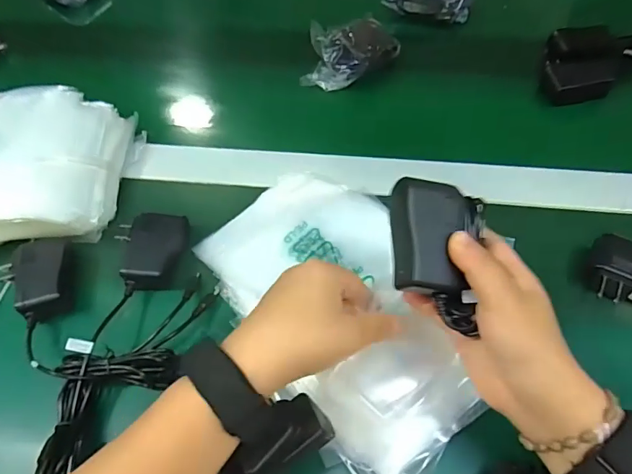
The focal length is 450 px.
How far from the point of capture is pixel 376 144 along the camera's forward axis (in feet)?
2.20

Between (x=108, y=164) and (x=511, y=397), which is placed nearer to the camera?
(x=511, y=397)

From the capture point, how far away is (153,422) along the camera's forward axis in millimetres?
247

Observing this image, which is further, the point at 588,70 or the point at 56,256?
the point at 588,70

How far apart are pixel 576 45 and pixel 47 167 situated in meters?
0.61

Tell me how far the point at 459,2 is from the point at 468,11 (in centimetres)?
2.1

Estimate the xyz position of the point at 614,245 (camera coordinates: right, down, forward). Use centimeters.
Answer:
(25.5, 0.7, 37.6)

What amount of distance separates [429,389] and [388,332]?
68 mm

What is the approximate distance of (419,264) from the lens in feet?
0.90

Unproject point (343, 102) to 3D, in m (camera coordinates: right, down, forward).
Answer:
(0.039, -0.184, 0.633)

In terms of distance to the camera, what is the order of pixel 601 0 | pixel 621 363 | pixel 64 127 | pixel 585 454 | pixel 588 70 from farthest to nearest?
pixel 601 0
pixel 588 70
pixel 64 127
pixel 621 363
pixel 585 454

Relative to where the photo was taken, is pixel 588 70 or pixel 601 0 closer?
pixel 588 70

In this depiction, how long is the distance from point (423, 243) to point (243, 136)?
2.59 metres

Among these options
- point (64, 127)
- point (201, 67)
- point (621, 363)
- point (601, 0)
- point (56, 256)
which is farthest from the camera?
point (201, 67)

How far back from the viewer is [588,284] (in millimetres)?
375

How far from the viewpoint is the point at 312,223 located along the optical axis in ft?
1.36

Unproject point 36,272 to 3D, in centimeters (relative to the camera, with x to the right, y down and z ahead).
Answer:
(-24.2, 3.2, 40.5)

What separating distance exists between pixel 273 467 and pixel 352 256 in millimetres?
184

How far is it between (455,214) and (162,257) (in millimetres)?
255

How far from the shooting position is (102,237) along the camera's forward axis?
45.7 centimetres

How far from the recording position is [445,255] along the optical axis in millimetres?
279

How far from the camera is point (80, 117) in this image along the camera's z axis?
0.47m

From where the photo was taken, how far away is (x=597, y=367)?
14.13 inches
